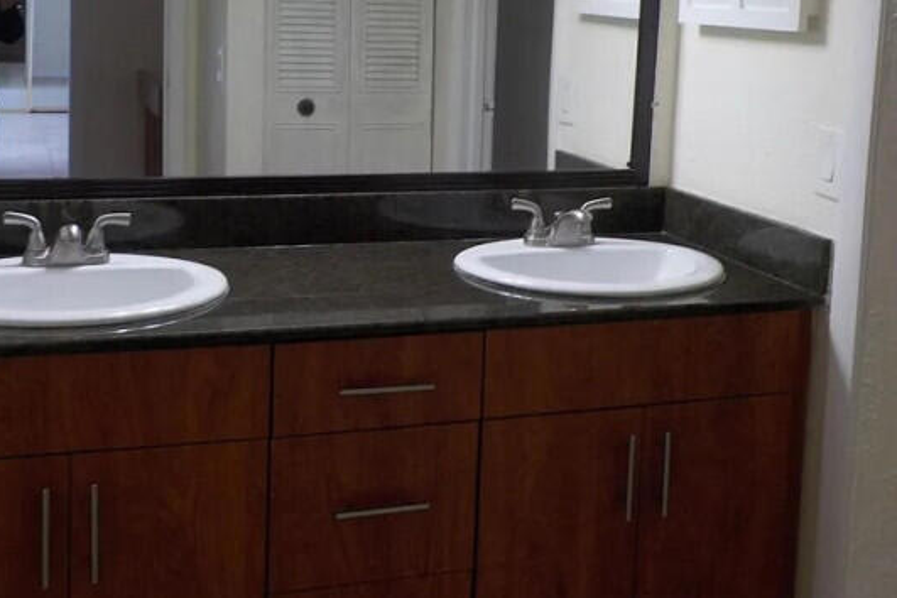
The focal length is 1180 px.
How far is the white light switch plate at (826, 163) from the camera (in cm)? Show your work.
Endpoints: (829, 126), (825, 198)
Physical size ≈ 13.3 cm
Size in pixels = sqrt((829 - 825)^2 + (198 - 126)^2) = 72 px
Depth = focal length * physical size / size in pixels = 1180 * 13.3 / 72 = 218.0 cm
